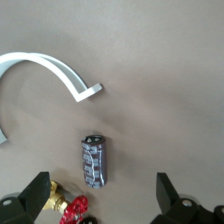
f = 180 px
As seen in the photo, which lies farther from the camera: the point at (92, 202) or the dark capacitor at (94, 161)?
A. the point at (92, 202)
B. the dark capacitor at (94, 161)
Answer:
A
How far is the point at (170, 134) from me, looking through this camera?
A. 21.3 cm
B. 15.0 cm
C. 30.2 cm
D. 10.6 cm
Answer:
A
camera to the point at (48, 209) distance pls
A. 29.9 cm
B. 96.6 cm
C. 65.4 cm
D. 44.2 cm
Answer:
A
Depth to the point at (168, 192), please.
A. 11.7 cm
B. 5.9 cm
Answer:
A
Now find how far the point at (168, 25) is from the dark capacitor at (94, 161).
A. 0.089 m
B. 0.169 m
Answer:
B
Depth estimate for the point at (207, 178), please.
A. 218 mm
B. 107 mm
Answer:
A
